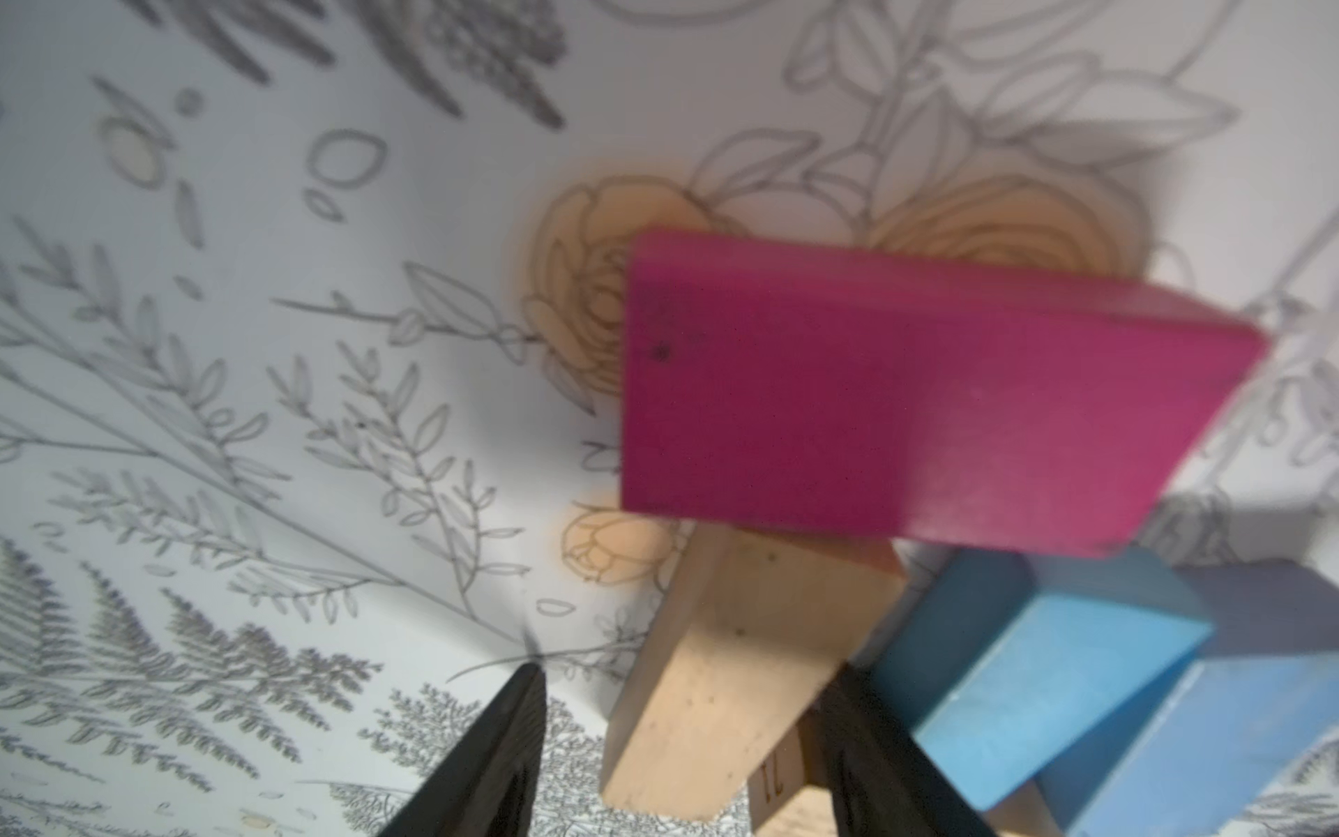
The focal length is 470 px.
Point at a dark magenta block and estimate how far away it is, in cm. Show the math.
Pixel: (906, 390)
Endpoints: (622, 369), (1204, 431)
Size in pixels = √((1204 - 622)² + (431 - 369)²) = 585 px
Actual size ≈ 6.0 cm
Distance from the camera = focal length × actual size / size in pixels = 470 × 6.0 / 585 = 4.8 cm
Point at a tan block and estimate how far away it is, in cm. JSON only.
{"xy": [761, 579], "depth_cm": 6.1}
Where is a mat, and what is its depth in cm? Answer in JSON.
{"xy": [290, 361], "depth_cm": 6.3}
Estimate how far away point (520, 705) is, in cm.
8.0
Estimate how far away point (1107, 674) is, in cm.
6.9
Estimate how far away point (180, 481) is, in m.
0.074
